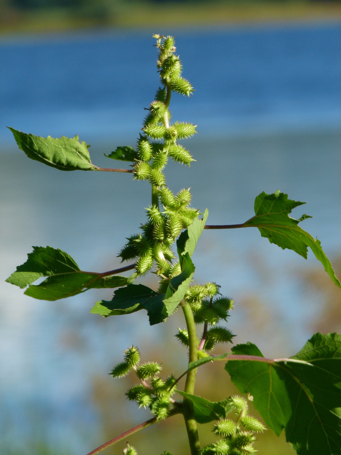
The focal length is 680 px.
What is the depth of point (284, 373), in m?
0.448
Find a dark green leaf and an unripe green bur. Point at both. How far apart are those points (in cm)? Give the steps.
Dark green leaf: at (58, 276), depth ≈ 47.2 cm
Unripe green bur: at (217, 337), depth ≈ 44.7 cm
Gap across the image ≈ 11.6 cm
Depth gap = 47.2 − 44.7 = 2.5 cm
Straight-line distance = √(gap across the image² + depth gap²) = √(11.6² + 2.5²) = 11.9 cm
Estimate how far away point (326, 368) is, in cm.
44.0
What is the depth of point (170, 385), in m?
0.430
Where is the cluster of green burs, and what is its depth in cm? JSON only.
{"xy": [153, 169], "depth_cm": 43.6}
